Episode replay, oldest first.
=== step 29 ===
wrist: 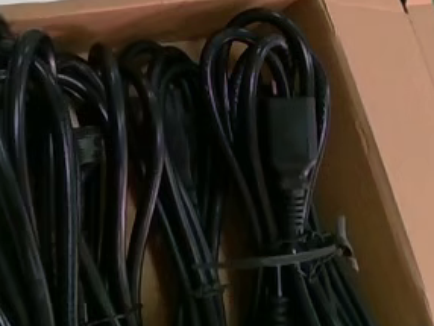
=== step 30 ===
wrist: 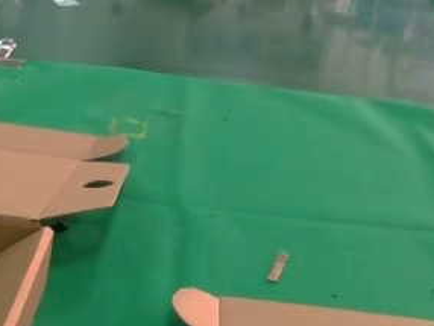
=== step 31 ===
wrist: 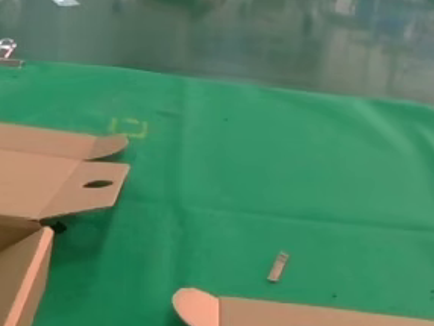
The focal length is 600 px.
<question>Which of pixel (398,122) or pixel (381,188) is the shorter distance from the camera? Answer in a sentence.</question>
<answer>Of pixel (398,122) and pixel (381,188), the camera is closer to pixel (381,188).</answer>
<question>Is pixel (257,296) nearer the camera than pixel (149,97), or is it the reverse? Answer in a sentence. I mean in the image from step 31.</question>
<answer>Between pixel (257,296) and pixel (149,97), the one that comes first in depth is pixel (257,296).</answer>
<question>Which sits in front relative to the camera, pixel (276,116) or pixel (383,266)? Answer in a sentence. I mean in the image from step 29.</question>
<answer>Of pixel (276,116) and pixel (383,266), the lower depth value goes to pixel (276,116).</answer>
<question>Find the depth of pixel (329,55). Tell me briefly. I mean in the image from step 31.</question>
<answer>Pixel (329,55) lies at roughly 304.3cm from the camera.</answer>
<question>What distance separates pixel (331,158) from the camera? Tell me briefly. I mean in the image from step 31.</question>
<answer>The depth at pixel (331,158) is 61.5cm.</answer>
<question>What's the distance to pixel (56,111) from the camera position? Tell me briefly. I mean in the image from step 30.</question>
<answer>From the lens, pixel (56,111) is about 62.6cm away.</answer>
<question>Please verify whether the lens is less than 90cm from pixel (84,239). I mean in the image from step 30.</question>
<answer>yes</answer>
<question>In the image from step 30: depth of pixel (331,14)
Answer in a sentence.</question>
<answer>Seen from the camera, pixel (331,14) lies at a depth of 363.5cm.</answer>
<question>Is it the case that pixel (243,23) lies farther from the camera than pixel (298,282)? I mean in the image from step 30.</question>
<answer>yes</answer>
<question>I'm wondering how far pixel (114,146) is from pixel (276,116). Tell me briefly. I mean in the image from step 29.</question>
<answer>The real-world distance between pixel (276,116) and pixel (114,146) is approximately 7.4cm.</answer>
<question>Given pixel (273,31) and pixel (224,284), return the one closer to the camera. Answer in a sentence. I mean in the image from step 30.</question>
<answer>Comparing pixel (273,31) with pixel (224,284), the nearer to the camera is pixel (224,284).</answer>
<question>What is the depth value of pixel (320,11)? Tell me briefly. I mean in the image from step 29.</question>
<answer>Pixel (320,11) appears at a camera distance of 29.0cm.</answer>
